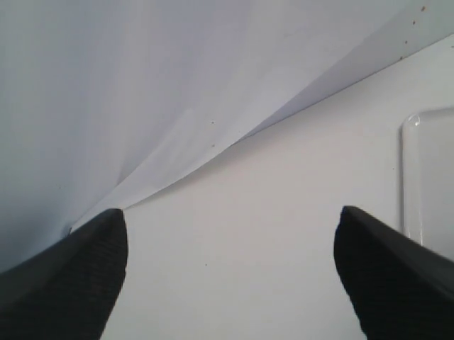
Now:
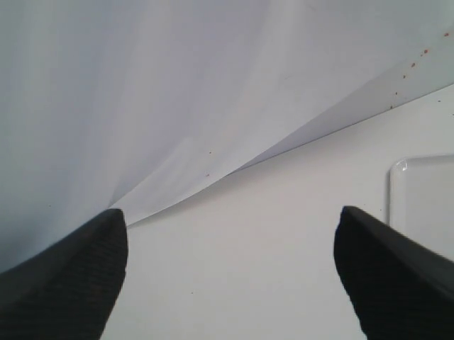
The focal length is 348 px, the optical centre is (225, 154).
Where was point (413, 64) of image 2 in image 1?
[423, 8]
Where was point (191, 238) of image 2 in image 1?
[201, 210]
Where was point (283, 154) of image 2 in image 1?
[289, 118]
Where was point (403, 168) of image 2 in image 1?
[416, 123]
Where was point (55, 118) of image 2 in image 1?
[50, 100]
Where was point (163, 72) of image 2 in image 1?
[155, 41]
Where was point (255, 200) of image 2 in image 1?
[262, 167]
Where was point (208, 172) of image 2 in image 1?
[212, 143]
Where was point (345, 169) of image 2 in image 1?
[355, 128]
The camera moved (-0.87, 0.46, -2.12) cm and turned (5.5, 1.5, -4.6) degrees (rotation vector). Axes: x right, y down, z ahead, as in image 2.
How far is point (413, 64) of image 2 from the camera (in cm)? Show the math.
In image 1: (423, 8)
Lens distortion: small
With the camera's turn undone = (423, 8) rotated by (-5.5, -1.5, 4.6) degrees = (414, 63)
Shift in x = 414 - 413 = 1 px, too small to triangulate
Estimated depth ≈ 61.9 cm
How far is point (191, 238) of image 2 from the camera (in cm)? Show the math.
In image 1: (201, 210)
Lens distortion: small
With the camera's turn undone = (201, 210) rotated by (-5.5, -1.5, 4.6) degrees = (185, 243)
Shift in x = 185 - 191 = -6 px, too small to triangulate
Estimated depth ≈ 65.3 cm
